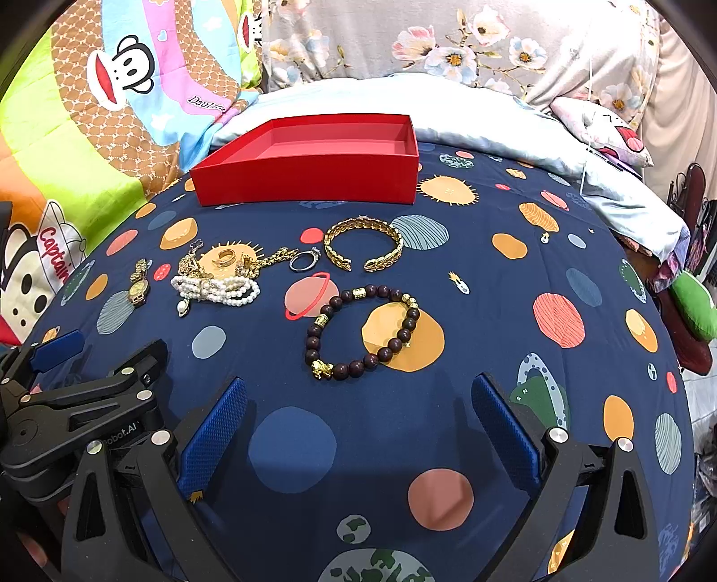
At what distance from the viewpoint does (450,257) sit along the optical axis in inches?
7.84

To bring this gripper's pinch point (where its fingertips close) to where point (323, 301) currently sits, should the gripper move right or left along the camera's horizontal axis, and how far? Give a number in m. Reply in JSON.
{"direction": "left", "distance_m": 0.024}

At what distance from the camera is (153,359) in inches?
4.56

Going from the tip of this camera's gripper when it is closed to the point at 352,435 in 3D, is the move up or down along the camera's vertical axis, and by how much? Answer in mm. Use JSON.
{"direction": "down", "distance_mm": 26}

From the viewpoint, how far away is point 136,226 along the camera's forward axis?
0.863 feet

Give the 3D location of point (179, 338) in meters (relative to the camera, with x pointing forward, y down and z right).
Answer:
(0.153, 0.024, -0.119)

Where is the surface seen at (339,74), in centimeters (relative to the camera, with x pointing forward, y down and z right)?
(89.9, -98.1, -8.8)

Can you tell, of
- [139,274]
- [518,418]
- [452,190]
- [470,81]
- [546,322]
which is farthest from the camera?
[470,81]

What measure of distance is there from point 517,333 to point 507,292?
3.6cm

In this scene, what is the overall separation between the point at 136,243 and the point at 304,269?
225 millimetres

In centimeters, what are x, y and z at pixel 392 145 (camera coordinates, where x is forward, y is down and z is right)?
(38.5, -24.5, 5.0)

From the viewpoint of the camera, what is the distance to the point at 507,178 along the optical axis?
1.055 feet

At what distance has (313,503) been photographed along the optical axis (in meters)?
0.096

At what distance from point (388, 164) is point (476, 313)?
0.480ft

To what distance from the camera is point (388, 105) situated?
0.508 meters

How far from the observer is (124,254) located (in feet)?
0.728

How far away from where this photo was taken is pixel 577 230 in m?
0.242

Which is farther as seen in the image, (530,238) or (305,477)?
(530,238)

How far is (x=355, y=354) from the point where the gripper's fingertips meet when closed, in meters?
0.020

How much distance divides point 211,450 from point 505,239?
0.819 feet

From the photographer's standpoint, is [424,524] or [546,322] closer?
[424,524]

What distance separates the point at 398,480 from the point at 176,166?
52.9cm

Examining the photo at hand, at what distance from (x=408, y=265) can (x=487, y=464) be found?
13.8cm

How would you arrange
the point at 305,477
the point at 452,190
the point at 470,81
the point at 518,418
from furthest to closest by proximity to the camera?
1. the point at 470,81
2. the point at 452,190
3. the point at 305,477
4. the point at 518,418

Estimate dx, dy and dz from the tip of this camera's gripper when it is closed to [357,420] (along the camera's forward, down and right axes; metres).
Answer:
(-0.007, 0.020, -0.002)

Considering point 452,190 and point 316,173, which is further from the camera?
point 452,190

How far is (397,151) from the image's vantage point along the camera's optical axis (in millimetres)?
365
